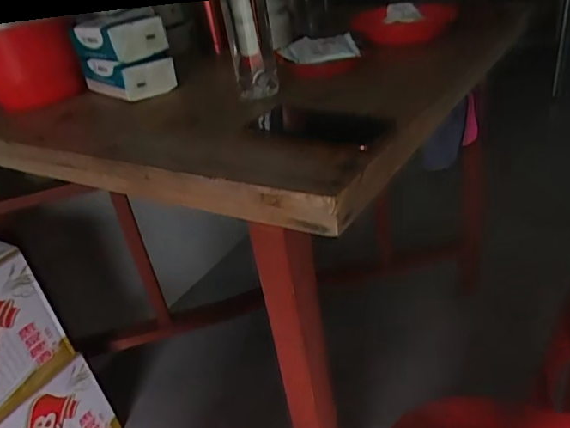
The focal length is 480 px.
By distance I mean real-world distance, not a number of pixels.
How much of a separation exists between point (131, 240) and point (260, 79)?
60.4 cm

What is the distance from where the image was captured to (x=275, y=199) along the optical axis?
453mm

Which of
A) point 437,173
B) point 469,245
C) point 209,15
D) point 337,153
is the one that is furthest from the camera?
point 469,245

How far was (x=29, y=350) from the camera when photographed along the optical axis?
991 mm

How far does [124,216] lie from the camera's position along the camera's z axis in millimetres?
1109

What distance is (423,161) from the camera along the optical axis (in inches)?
45.25

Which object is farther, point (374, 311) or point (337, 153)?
point (374, 311)

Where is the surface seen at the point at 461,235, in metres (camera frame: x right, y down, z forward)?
(0.547, 0.068, 1.481)

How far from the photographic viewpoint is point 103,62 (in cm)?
77.3

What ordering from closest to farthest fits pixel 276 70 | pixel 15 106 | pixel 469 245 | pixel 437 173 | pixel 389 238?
pixel 276 70
pixel 15 106
pixel 437 173
pixel 389 238
pixel 469 245

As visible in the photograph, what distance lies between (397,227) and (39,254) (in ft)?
3.171

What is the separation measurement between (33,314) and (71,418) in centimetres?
27.1

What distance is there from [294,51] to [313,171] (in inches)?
15.07

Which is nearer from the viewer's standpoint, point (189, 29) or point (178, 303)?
point (189, 29)

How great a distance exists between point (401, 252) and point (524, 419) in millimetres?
933

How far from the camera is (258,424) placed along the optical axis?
1.384m

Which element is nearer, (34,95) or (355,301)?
(34,95)

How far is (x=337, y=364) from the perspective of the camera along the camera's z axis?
60.72 inches

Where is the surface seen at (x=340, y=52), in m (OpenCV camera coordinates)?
(0.087, -0.252, 0.754)

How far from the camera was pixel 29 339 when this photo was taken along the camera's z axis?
98.6cm

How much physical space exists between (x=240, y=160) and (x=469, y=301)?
133.4 cm

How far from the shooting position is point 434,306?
155.2cm

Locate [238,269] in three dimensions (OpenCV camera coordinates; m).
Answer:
(-0.143, 0.170, 1.492)
